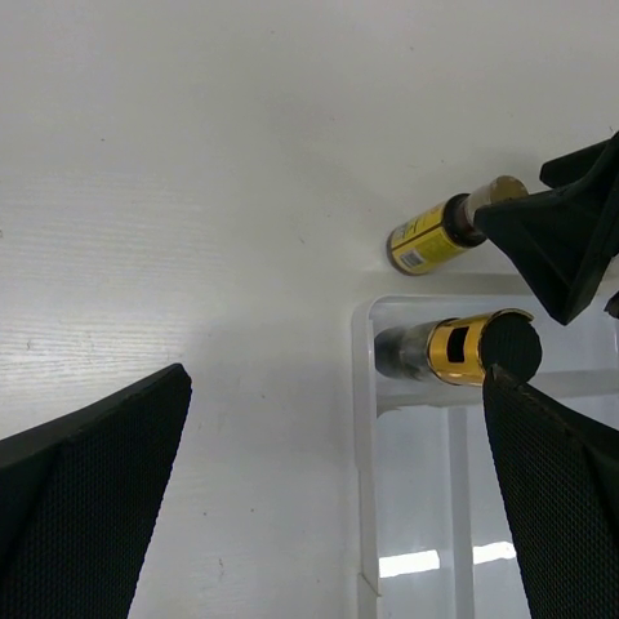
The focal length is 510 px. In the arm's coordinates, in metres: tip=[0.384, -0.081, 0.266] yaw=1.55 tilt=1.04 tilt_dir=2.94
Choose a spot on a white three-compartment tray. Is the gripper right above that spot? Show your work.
White three-compartment tray: at (437, 548)
Spot straight below the gripper: (248, 376)
Error right in the image ≈ 0.157 m
Error up in the image ≈ -0.139 m
Image right, in the arm's axes = (cos(yaw), sin(yaw)) = (cos(1.55), sin(1.55)) = (0.021, 1.000)
Image up, in the arm's axes = (-sin(yaw), cos(yaw)) = (-1.000, 0.021)
Move = error right × image right + error up × image up = 0.157 × (0.021, 1.000) + (-0.139) × (-1.000, 0.021) = (0.142, 0.154) m
Target = tip + move = (0.384, -0.081) + (0.142, 0.154) = (0.526, 0.073) m
Length of the move = √(0.142² + 0.154²) = 0.209 m
Lined up (within 0.02 m)? 0.209 ≥ 0.02, so no
